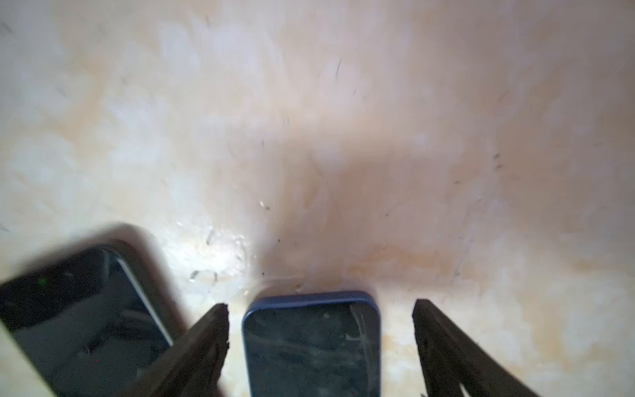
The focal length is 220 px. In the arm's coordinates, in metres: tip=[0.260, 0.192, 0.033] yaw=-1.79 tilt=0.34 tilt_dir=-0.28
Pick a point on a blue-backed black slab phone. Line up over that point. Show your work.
Blue-backed black slab phone: at (312, 336)
Spot straight below the gripper: (317, 285)
Error right in the image ~ -0.003 m
Error up in the image ~ -0.025 m
Image right, in the arm's axes = (cos(yaw), sin(yaw)) = (cos(-1.79), sin(-1.79)) = (-0.217, -0.976)
Image up, in the arm's axes = (-sin(yaw), cos(yaw)) = (0.976, -0.217)
Move = error right * image right + error up * image up = -0.003 * (-0.217, -0.976) + (-0.025) * (0.976, -0.217) = (-0.024, 0.008) m
New position = tip + move = (0.260, 0.192) + (-0.024, 0.008) = (0.236, 0.200) m
Distance to move = sqrt((-0.024)**2 + 0.008**2) = 0.025 m
Lined up before the move (within 0.02 m)? 0.025 >= 0.02, so no
